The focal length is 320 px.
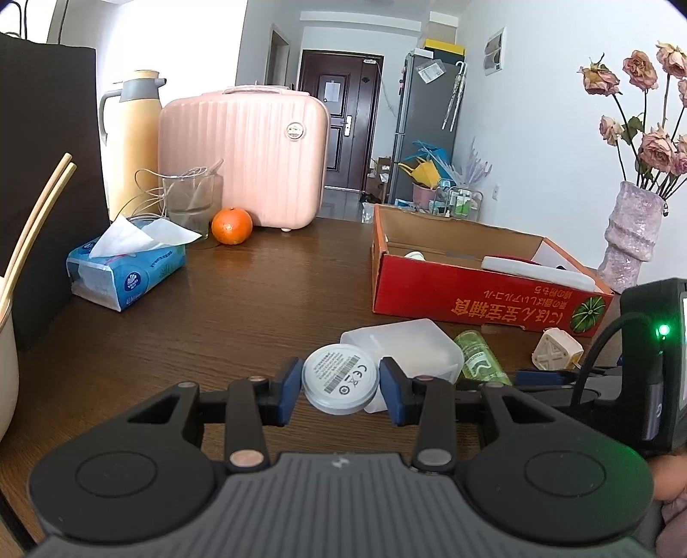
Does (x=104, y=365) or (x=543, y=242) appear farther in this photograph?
(x=543, y=242)

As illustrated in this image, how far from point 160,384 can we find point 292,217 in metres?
0.372

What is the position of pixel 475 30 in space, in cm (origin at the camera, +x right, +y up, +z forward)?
(121.3, 232.9, 203.4)

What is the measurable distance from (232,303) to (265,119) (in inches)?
11.94

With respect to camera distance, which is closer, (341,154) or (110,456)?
(110,456)

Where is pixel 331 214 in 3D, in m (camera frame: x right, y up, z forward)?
(-0.115, 0.779, 3.457)

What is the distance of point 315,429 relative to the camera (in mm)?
210

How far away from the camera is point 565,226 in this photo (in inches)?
41.87

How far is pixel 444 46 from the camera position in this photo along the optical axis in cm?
241.9

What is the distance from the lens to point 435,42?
243.8cm

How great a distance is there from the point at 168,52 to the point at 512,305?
3279mm

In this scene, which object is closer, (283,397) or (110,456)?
(110,456)

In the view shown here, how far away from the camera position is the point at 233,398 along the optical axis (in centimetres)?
8.6

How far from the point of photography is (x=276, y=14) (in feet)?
8.373

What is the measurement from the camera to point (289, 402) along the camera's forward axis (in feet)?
0.345

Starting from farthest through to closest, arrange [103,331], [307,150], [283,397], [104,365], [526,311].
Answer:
1. [307,150]
2. [526,311]
3. [103,331]
4. [104,365]
5. [283,397]

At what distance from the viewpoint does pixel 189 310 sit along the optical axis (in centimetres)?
31.5

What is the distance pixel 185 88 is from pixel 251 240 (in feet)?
8.855

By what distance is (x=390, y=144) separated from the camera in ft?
14.374

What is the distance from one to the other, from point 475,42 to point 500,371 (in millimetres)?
3089

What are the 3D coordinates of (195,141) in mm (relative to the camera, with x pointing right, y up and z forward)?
(-247, 244, 463)

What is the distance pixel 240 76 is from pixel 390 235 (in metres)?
2.652

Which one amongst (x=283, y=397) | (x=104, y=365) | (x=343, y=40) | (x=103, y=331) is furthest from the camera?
(x=343, y=40)
